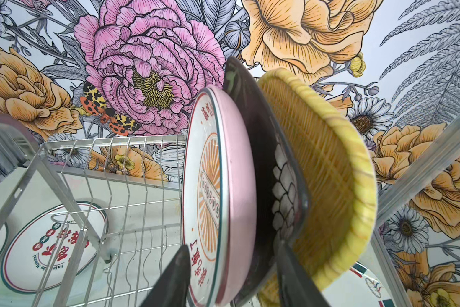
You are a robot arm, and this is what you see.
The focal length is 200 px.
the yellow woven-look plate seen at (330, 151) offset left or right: right: 6 cm
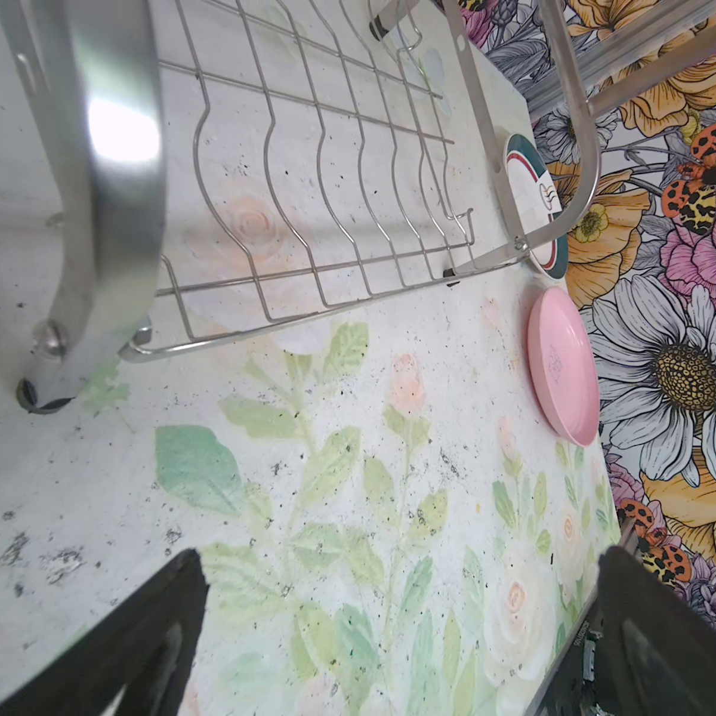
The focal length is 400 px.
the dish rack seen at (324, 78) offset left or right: left: 6 cm
